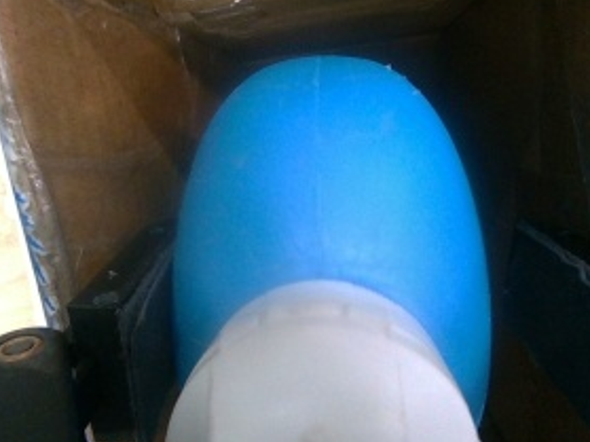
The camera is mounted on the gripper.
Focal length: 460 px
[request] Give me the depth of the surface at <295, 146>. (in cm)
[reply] I'd estimate 7.6 cm.
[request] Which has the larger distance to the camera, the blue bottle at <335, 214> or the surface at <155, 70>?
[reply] That would be the surface at <155, 70>.
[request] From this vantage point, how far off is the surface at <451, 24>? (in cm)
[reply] I'd say 16.5 cm.
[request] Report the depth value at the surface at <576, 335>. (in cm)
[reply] 7.3 cm from the camera.
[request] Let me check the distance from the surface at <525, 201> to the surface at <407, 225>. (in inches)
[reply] approx 1.8 in
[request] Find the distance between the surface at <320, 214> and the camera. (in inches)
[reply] The surface at <320, 214> sits about 2.8 in away.
